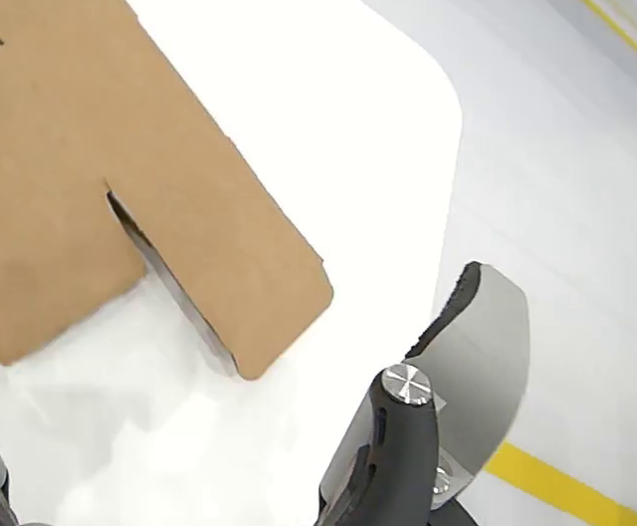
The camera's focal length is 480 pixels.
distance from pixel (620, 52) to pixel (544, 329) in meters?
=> Best guess: 1.86 m.
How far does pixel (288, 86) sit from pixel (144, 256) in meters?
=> Around 0.14 m.
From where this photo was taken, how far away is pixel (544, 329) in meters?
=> I'd estimate 1.58 m.
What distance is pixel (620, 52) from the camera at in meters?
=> Around 2.68 m.
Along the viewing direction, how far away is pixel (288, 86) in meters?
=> 0.28 m, roughly.
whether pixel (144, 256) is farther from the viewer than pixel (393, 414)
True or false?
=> True.
